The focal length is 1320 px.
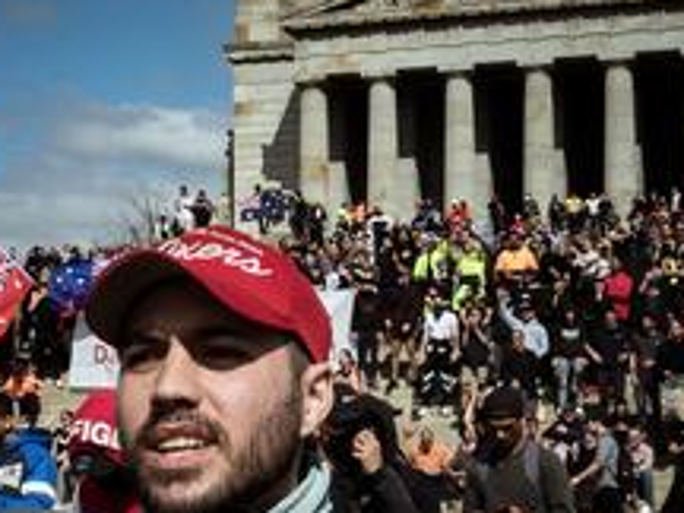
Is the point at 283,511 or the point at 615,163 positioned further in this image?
the point at 615,163

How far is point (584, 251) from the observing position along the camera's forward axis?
82.5 ft

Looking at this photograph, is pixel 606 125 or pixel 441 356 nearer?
pixel 441 356

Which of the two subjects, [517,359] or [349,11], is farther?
[349,11]

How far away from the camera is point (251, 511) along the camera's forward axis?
1.98 meters

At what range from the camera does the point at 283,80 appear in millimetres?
45100

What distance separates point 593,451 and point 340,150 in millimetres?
28120

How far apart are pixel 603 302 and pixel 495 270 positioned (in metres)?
2.86

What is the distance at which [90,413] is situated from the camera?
23.1 feet

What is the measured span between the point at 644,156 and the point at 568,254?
21420 millimetres

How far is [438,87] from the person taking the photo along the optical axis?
140 ft

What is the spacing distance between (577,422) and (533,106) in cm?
2427

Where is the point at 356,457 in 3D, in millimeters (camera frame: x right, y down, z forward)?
(69, 1006, 6558)

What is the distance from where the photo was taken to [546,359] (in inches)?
798

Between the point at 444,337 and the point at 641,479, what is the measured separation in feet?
16.9

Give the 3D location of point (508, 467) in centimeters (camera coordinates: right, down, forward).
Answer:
(95, 120, 754)

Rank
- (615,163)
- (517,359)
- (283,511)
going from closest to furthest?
(283,511)
(517,359)
(615,163)

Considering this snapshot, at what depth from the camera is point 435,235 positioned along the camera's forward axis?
28347mm

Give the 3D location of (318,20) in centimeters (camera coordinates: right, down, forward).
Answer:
(-76, -730, 4097)

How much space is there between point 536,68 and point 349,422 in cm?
3414

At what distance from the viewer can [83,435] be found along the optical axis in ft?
22.4

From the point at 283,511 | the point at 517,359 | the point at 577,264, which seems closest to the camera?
the point at 283,511

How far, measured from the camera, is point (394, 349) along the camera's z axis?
22195 mm
